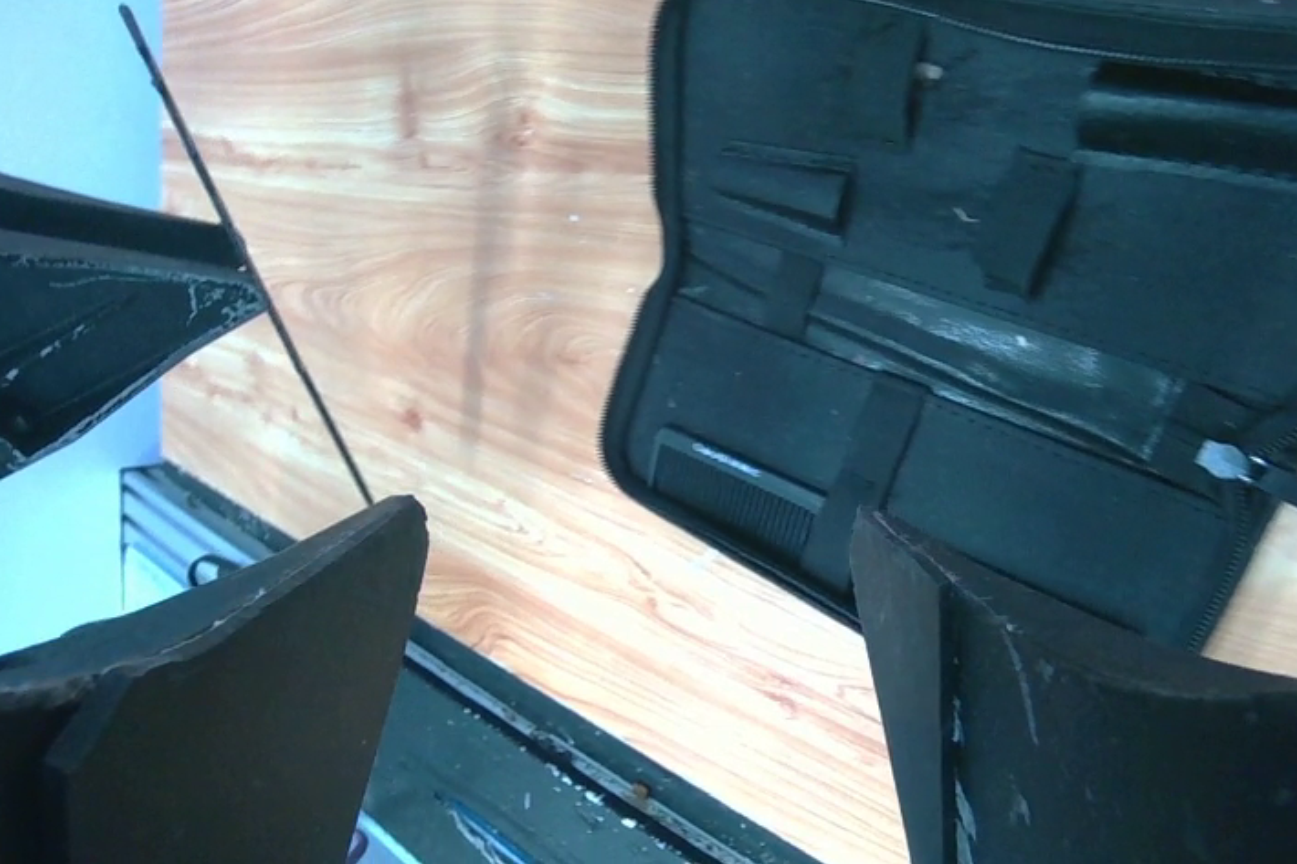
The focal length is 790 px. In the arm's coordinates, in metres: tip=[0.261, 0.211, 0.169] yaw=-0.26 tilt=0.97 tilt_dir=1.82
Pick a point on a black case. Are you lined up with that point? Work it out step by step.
Black case: at (1058, 212)
Spot straight below the gripper: (905, 448)
Offset right in the image ≈ 0.051 m
Offset up in the image ≈ 0.069 m
Image right, in the arm's axes = (cos(yaw), sin(yaw)) = (cos(-0.26), sin(-0.26)) = (0.966, -0.257)
Image up, in the arm's axes = (-sin(yaw), cos(yaw)) = (0.257, 0.966)
Move = offset right × image right + offset up × image up = 0.051 × (0.966, -0.257) + 0.069 × (0.257, 0.966) = (0.067, 0.054) m
Goal = tip + move = (0.261, 0.211) + (0.067, 0.054) = (0.328, 0.265) m
Length of the move = √(0.067² + 0.054²) = 0.086 m
Lined up (within 0.02 m)? 0.086 ≥ 0.02, so no
